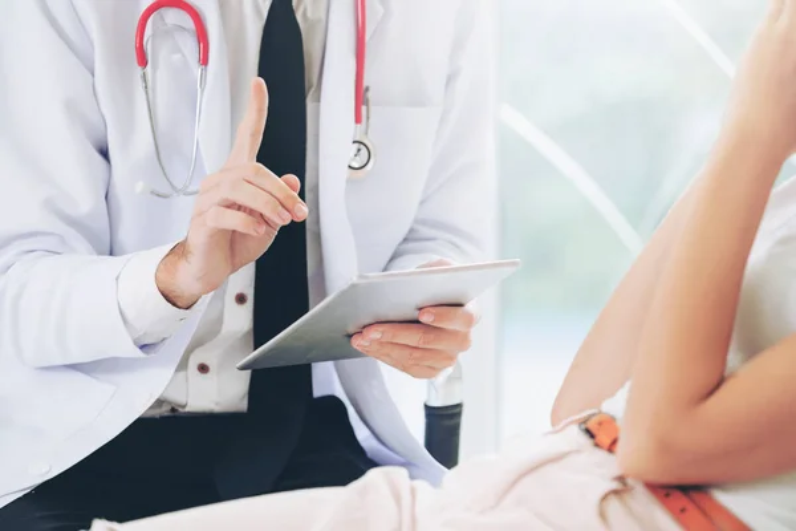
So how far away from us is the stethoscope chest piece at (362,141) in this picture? Roughly 44.2 inches.
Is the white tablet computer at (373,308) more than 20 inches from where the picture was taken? Yes.
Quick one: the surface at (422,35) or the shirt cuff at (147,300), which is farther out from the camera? The surface at (422,35).
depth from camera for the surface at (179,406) Roughly 42.9 inches.
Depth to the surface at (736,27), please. Roughly 57.4 inches.
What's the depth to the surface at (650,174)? Roughly 59.1 inches.
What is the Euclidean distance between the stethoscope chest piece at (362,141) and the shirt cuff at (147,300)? Roughly 9.7 inches.
